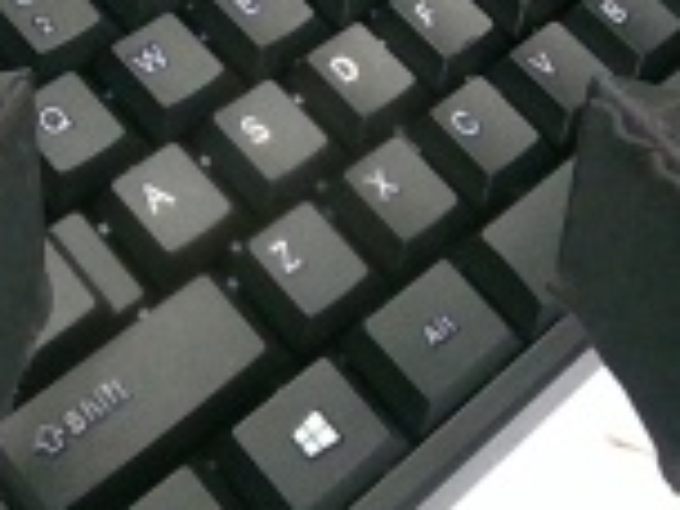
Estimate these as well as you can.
* **pixel (279, 105) depth from viewpoint:** 0.15 metres
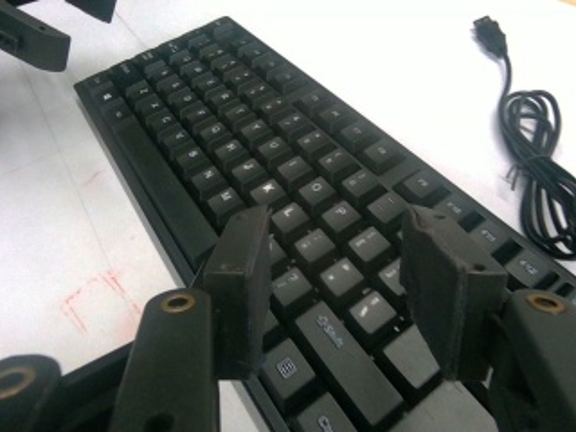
* **pixel (449, 218) depth from viewpoint:** 0.09 metres
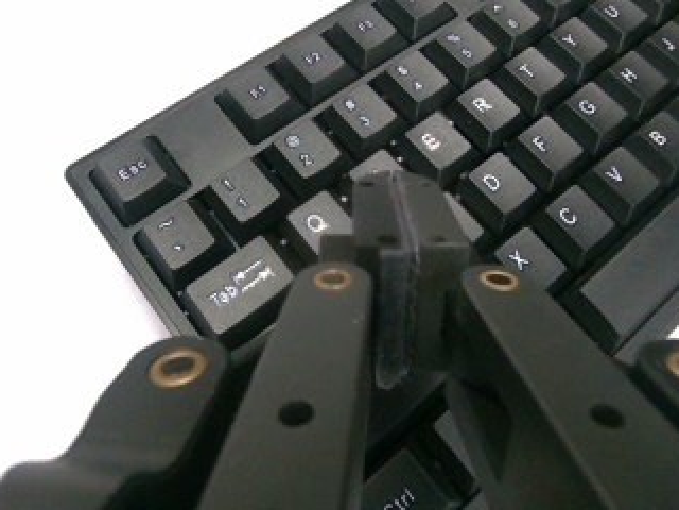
* **pixel (571, 287) depth from viewpoint:** 0.11 metres
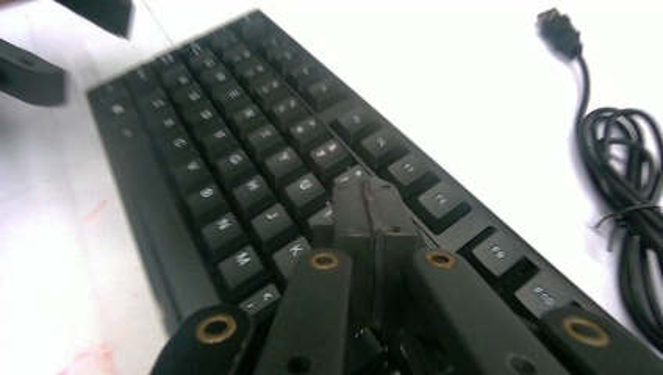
* **pixel (86, 89) depth from viewpoint:** 0.23 metres
